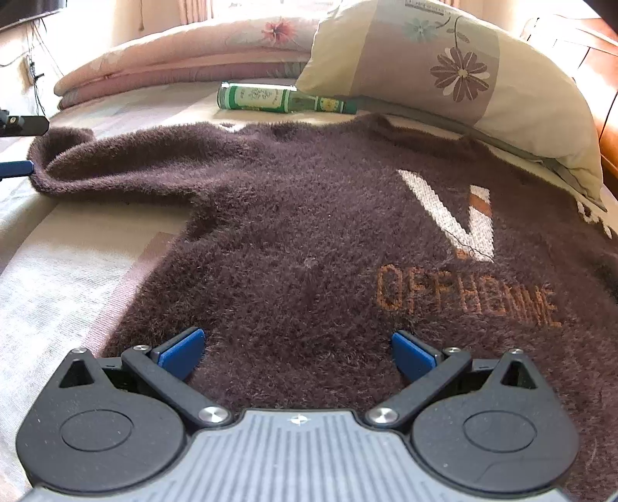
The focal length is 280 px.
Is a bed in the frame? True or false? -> True.
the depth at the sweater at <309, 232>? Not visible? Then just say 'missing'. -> 194 millimeters.
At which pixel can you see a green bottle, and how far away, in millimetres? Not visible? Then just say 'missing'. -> <278, 99>, 413 millimeters
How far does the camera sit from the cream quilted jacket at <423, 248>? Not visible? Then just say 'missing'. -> missing
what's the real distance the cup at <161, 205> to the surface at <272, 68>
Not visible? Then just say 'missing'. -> missing
